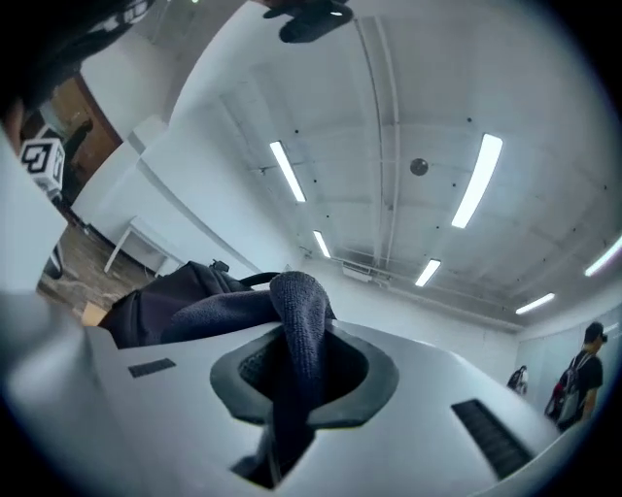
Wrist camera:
**dist point (x=184, y=211) to point (x=328, y=152)?
Options: 9.8 feet | 5.6 feet**
9.8 feet

**How far does point (x=328, y=152) lie from the point of view of this shot?
Options: 7.8 feet | 2.1 feet | 4.0 feet | 1.1 feet**
7.8 feet

**I need the actual distance from point (x=401, y=236) to point (x=257, y=159), not the on-screen one.
Options: 6.6 feet | 12.7 feet**
12.7 feet

**Range to point (x=184, y=211)?
Options: 4.7 feet | 2.9 feet | 7.7 feet**
7.7 feet

